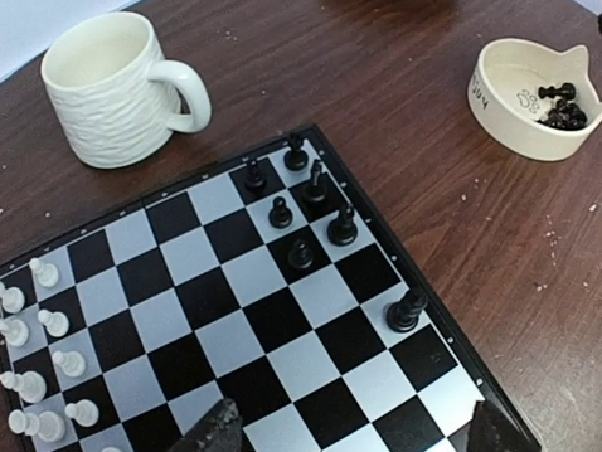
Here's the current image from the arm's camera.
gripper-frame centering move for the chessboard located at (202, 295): left by 9 cm, down by 6 cm
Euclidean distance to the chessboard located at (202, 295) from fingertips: 17 cm
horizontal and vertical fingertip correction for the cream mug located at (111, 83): left by 16 cm, up by 6 cm
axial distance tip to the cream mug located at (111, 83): 19 cm
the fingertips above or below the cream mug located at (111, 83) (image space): below
